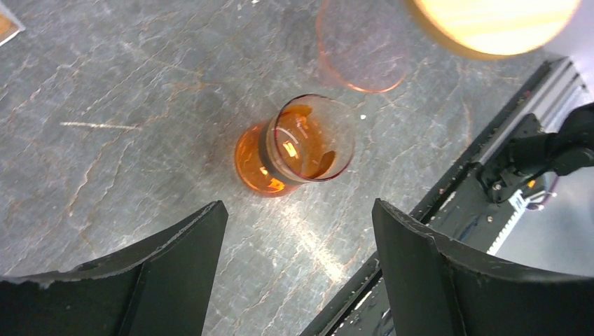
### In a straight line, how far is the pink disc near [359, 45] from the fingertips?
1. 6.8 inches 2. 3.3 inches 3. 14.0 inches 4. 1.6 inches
3. 14.0 inches

